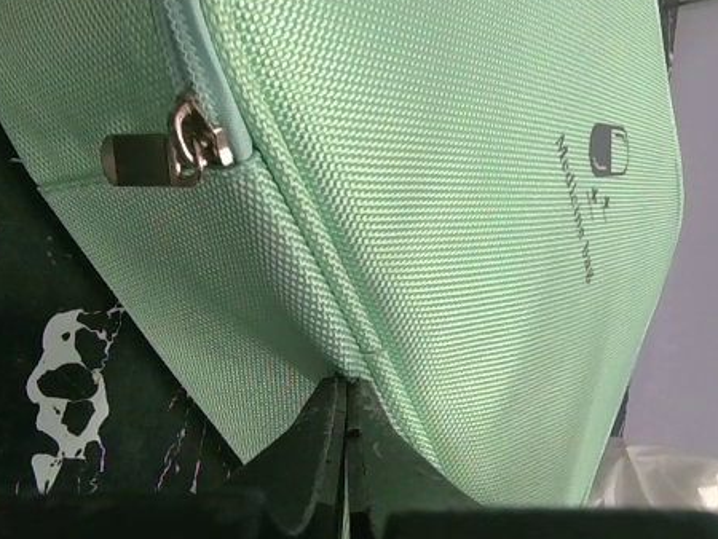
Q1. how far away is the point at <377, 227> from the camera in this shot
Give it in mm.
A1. about 127 millimeters

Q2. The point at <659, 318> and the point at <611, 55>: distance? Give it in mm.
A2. about 531 millimeters

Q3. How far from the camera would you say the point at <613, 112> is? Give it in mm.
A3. about 218 millimeters

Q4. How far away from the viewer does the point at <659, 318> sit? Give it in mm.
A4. about 672 millimeters

